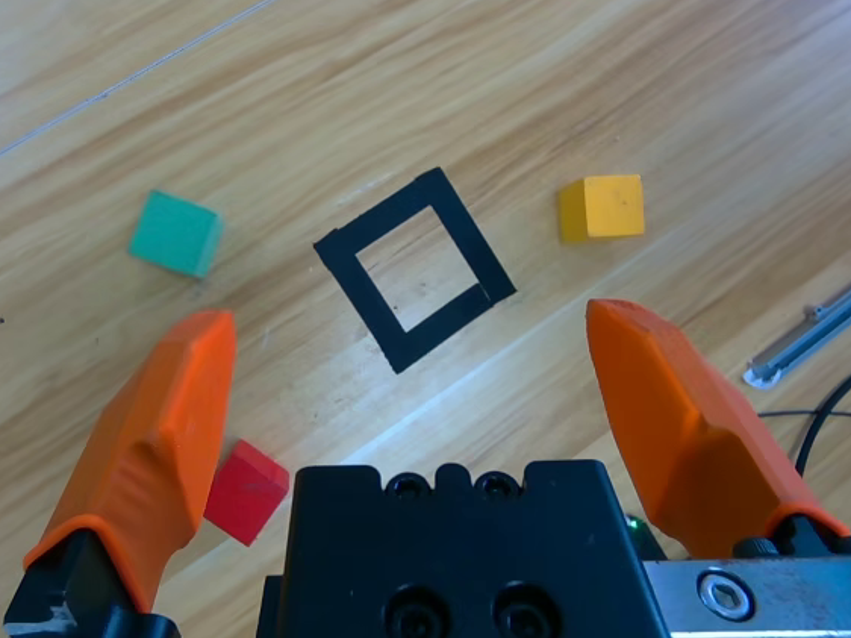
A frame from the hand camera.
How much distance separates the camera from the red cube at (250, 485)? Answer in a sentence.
In camera coordinates, the red cube at (250, 485) has a depth of 34.4 cm.
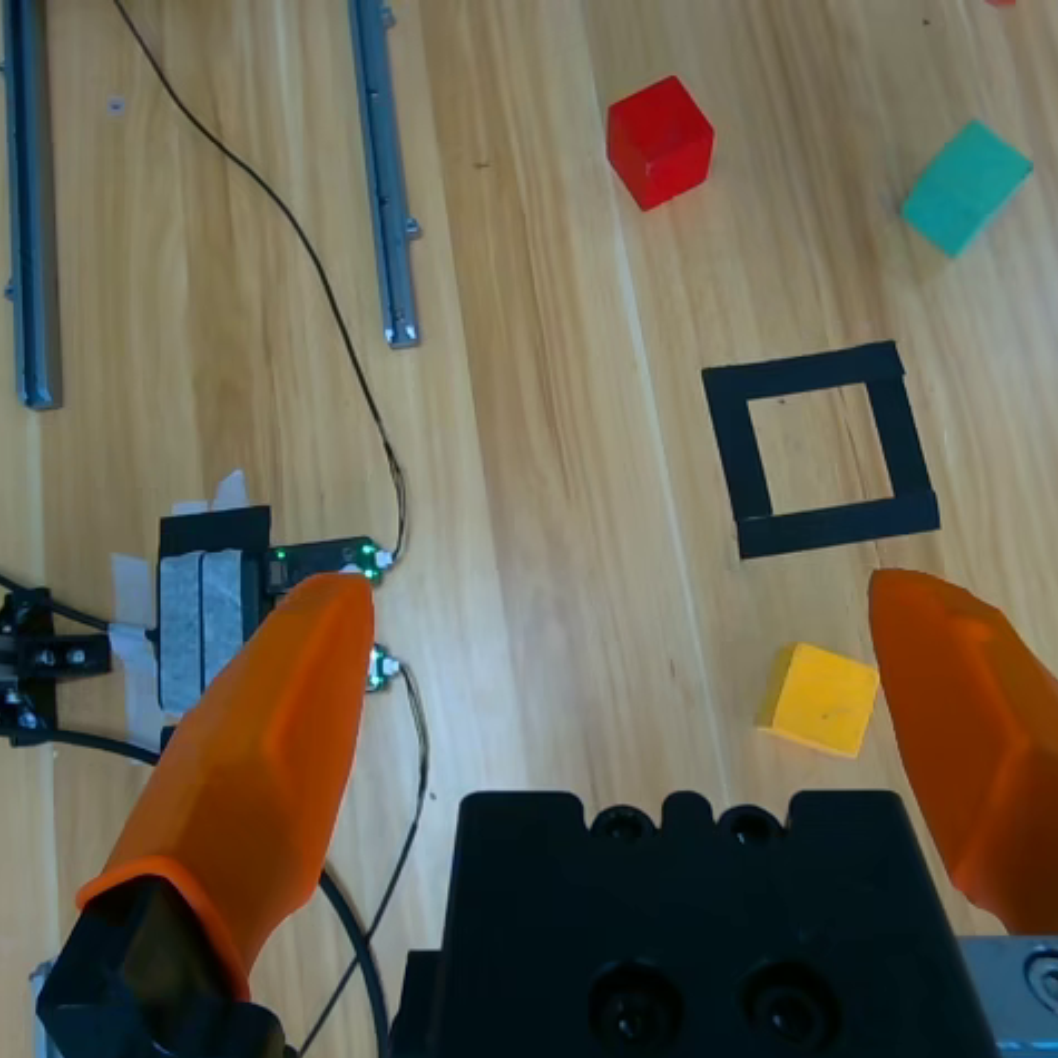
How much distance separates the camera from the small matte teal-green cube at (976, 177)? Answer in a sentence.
In camera coordinates, the small matte teal-green cube at (976, 177) has a depth of 42.7 cm.
